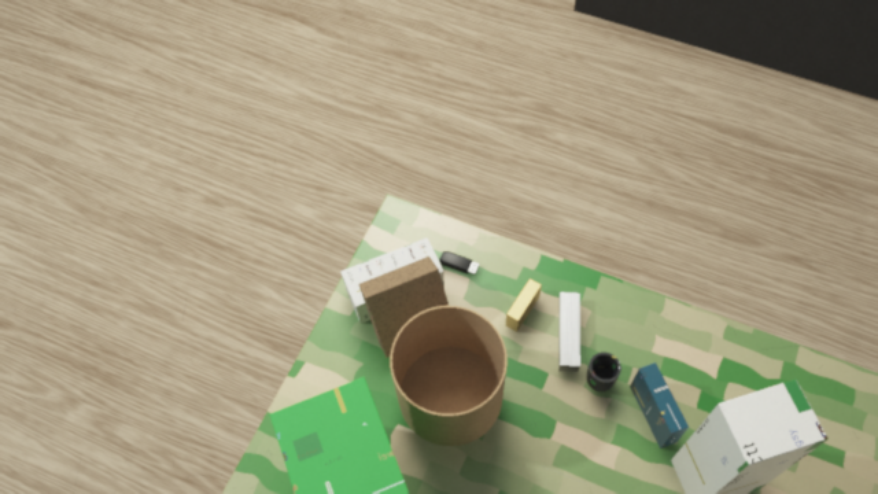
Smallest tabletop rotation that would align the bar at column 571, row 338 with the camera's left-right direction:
86°
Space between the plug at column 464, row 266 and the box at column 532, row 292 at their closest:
66 mm
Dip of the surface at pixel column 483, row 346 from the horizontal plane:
90°
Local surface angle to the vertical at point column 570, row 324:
90°
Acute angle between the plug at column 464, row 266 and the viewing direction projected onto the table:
64°
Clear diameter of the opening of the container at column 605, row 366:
30 mm
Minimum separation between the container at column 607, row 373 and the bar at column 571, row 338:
9 mm
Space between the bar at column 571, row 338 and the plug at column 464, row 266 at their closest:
107 mm
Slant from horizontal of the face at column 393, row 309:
58°
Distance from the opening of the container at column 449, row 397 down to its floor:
112 mm
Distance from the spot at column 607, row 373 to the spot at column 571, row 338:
57 mm
